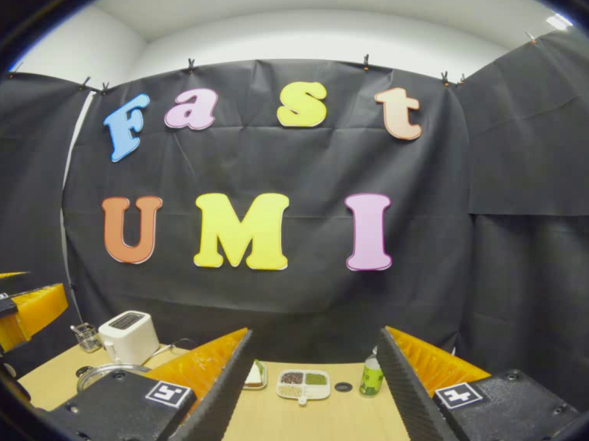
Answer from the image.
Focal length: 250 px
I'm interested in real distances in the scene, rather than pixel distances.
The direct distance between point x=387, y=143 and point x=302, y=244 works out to 0.557 m.
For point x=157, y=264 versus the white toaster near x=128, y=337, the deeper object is point x=157, y=264.
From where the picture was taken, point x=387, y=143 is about 0.889 m away.
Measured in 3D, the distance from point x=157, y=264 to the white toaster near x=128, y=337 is 0.365 m.
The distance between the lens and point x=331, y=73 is 0.921 m.
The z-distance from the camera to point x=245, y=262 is 0.880 m.
